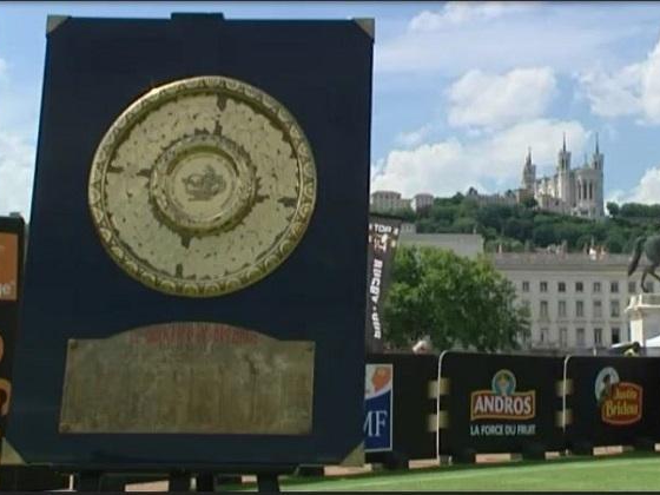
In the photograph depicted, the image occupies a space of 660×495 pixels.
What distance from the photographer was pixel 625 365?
15.8 metres

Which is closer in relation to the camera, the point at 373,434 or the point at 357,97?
the point at 357,97

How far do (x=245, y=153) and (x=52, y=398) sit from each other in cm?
157

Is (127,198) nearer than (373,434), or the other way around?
(127,198)

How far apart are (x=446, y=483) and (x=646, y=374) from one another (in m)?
6.22

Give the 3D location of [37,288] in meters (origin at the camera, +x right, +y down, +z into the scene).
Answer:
(-1.49, 0.21, 5.85)

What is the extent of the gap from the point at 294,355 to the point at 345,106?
1.29 meters

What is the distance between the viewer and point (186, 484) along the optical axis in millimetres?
5896

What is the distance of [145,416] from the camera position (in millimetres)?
5721

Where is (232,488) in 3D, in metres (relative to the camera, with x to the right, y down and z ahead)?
(-0.93, 2.31, 10.96)

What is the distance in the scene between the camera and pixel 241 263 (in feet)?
19.1

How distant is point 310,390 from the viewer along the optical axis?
5737 millimetres

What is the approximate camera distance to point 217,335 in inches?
226

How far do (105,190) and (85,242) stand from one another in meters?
0.28

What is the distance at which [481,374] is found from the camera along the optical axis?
1395 centimetres

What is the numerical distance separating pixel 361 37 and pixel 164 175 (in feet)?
4.04

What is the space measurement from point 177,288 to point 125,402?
0.63m

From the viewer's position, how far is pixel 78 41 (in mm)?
5950

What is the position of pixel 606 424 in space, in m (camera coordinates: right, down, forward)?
(3.74, 2.40, 15.23)

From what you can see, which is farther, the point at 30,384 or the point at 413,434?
the point at 413,434

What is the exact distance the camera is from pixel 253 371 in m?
5.74
